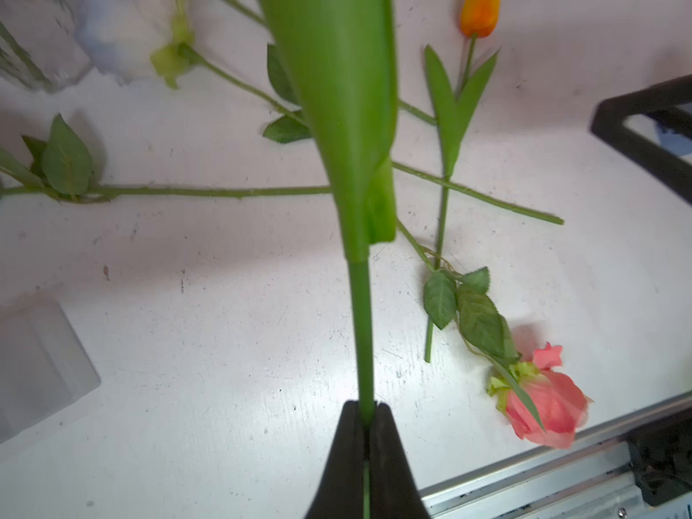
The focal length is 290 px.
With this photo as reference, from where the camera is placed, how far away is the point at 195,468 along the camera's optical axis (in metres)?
0.246

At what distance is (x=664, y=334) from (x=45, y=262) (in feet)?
1.904

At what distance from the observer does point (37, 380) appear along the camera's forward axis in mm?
212

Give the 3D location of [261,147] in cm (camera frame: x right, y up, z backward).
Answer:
(-7.2, 9.0, -25.3)

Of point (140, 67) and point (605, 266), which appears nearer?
point (140, 67)

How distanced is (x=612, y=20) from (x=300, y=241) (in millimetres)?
399

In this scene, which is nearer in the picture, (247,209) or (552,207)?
(247,209)

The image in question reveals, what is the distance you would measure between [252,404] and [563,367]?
0.981 ft

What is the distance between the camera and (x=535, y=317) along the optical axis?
0.277 metres

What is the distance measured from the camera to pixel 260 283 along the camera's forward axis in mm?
252

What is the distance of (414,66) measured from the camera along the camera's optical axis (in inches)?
10.53

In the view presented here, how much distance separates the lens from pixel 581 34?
0.937 feet

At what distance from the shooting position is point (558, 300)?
0.279 m

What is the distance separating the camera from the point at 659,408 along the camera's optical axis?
0.289m

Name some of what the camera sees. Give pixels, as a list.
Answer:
- frosted plastic box (16, 359)

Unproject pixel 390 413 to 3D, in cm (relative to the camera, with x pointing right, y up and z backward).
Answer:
(1.4, -4.4, -8.8)

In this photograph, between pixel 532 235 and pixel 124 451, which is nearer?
pixel 124 451

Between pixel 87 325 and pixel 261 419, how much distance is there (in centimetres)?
15.1
